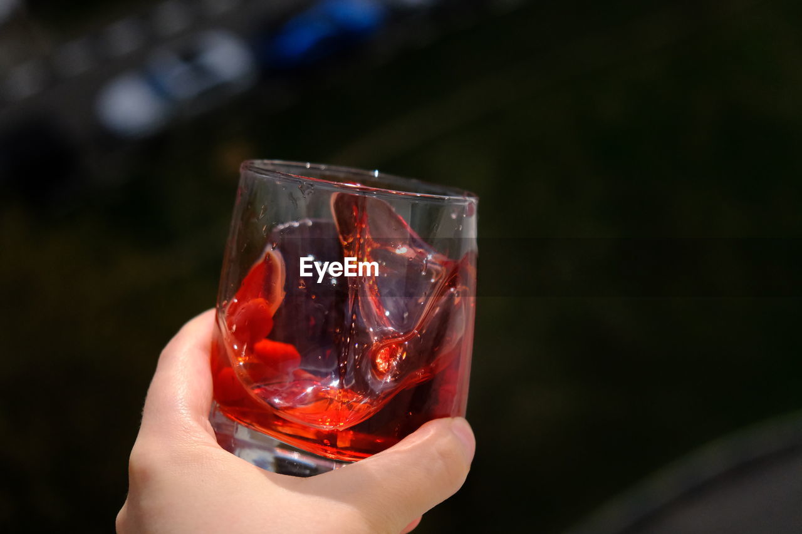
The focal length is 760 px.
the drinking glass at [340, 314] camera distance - 216 millimetres
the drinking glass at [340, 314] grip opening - 76 millimetres
